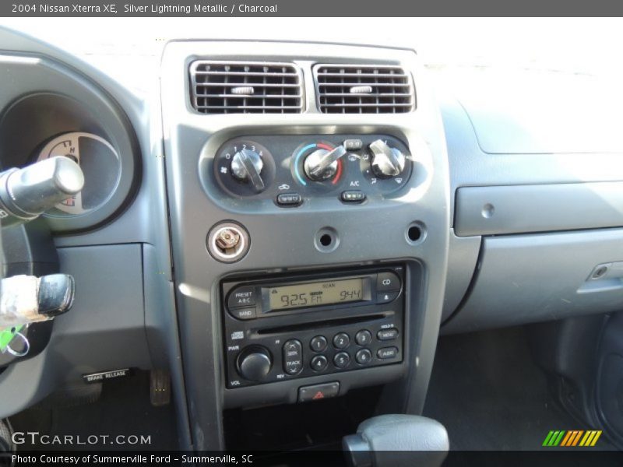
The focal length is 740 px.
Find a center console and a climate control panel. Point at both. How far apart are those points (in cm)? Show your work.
Center console: at (302, 228), depth ≈ 67.7 cm
Climate control panel: at (314, 168), depth ≈ 67.7 cm
Difference across the image ≈ 5.6 cm
Depth difference = 67.7 - 67.7 = 0.0 cm
Straight-line distance = sqrt(difference across the image^2 + depth difference^2) = sqrt(5.6^2 + 0.0^2) = 5.6 cm
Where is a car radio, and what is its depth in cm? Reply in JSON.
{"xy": [313, 324], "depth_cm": 73.3}
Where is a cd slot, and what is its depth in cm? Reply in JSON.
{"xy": [325, 324], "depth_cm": 73.6}
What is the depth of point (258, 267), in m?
0.676
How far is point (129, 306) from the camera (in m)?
0.727
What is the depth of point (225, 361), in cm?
71.9
